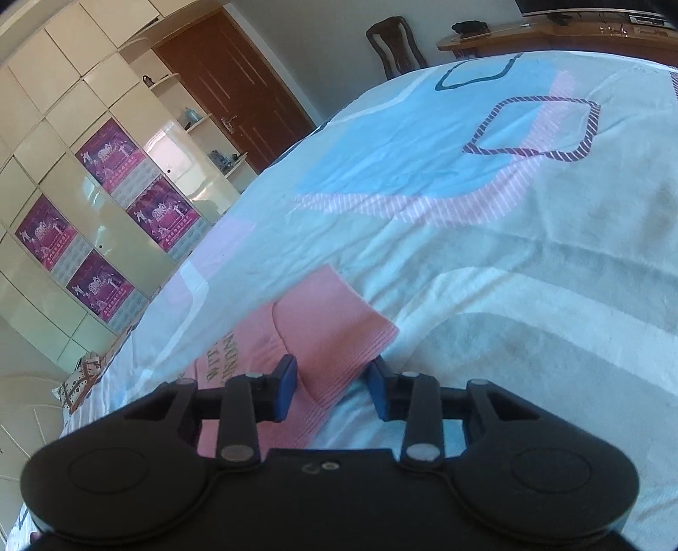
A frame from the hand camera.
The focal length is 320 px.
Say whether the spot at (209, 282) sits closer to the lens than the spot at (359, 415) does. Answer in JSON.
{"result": false}
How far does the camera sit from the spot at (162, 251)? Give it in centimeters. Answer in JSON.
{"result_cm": 207.1}
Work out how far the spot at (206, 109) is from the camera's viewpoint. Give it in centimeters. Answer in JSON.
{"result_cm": 229.3}
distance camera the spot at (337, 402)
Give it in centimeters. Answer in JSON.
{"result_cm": 13.7}
